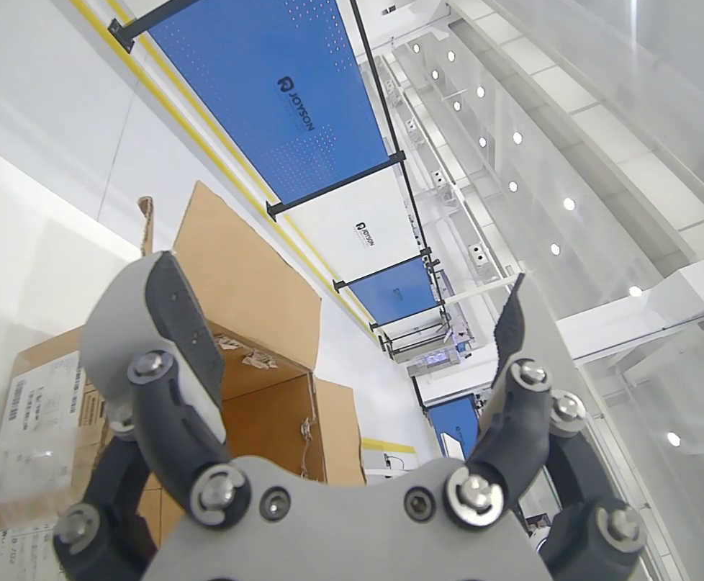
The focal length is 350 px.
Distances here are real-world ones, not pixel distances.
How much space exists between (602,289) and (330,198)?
577.8 centimetres

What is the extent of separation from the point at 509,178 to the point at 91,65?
26.158 ft

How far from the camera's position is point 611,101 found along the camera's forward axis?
223.42 inches

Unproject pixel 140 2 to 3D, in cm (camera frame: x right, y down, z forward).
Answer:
(-103.0, -138.6, 146.7)

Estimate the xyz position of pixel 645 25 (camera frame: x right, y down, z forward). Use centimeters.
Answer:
(481.6, -431.1, 490.0)

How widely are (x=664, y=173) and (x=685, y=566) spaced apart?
6554 millimetres

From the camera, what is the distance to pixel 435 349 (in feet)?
19.426

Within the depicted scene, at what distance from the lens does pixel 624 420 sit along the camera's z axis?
20.848 ft

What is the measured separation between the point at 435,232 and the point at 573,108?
135.88 inches

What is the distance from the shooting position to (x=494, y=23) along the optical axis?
6.846 metres

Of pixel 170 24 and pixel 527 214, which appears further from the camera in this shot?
pixel 527 214

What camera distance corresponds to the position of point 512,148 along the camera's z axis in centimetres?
735.9

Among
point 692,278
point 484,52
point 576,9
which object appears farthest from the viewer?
point 484,52

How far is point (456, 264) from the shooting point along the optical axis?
7506 millimetres

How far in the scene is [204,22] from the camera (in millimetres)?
1589

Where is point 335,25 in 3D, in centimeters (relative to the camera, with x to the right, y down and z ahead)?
(-8.7, -140.8, 168.9)

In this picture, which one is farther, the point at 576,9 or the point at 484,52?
the point at 484,52

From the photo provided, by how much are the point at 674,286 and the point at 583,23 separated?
500.0cm

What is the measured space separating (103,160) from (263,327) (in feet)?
4.379

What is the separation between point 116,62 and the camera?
147.6 centimetres

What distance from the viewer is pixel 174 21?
156.2cm

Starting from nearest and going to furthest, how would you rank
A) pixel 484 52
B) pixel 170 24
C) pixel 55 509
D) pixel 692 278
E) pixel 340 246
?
pixel 55 509 → pixel 170 24 → pixel 340 246 → pixel 692 278 → pixel 484 52
